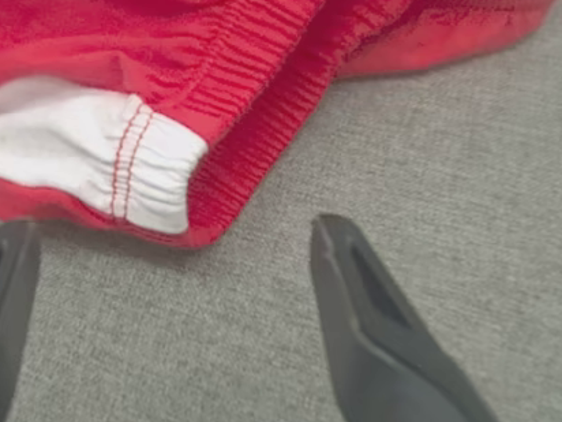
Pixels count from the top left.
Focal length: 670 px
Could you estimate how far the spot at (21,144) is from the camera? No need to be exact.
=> Approximately 0.15 metres.
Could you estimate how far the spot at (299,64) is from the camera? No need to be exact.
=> Approximately 0.16 metres.
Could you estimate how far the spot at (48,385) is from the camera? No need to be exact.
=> Approximately 0.15 metres.
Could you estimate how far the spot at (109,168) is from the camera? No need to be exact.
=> Approximately 0.14 metres.
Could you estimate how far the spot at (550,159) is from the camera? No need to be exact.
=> Approximately 0.17 metres.
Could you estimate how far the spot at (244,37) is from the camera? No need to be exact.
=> Approximately 0.14 metres.
